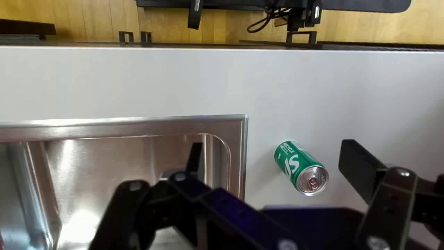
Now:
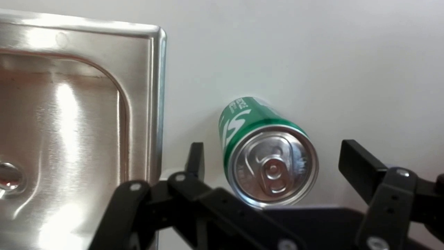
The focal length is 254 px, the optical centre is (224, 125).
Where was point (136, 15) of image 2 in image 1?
[233, 109]
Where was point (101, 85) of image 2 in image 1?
[215, 144]
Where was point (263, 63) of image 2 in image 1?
[295, 123]
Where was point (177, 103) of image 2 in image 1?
[252, 147]
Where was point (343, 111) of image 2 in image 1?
[335, 142]
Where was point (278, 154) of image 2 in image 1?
[314, 175]
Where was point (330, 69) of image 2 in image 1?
[328, 123]
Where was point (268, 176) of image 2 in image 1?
[311, 183]
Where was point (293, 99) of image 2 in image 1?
[310, 139]
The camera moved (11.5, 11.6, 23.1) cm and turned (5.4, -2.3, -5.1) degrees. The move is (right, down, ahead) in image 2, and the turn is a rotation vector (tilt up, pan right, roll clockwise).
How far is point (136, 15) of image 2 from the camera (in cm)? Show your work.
Match in image 1: (233, 109)
Lens distortion: small
With the camera's turn undone = (233, 109) rotated by (-5.4, 2.3, 5.1) degrees = (244, 134)
Disparity in y = 134 - 15 = 119 px
Pixels from centre = 134 - 125 = 9 px
Depth = (focal length * move down - pixels from centre * move ahead) / disparity = (254 * 11.6 - 9 * 23.1) / 119 = (2946.4 - 207.9) / 119 = 2738.5 / 119 = 23.0 cm
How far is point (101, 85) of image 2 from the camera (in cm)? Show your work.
Match in image 1: (215, 144)
Lens distortion: small
With the camera's turn undone = (215, 144) rotated by (-5.4, 2.3, 5.1) degrees = (222, 168)
Disparity in x = 222 - 101 = 121 px
Pixels from centre = 222 - 224 = -2 px
Depth = (focal length * move right - pixels from centre * move ahead) / disparity = (254 * 11.5 - (-2) * 23.1) / 121 = (2921 - (-46.2)) / 121 = 2967.2 / 121 = 24.5 cm
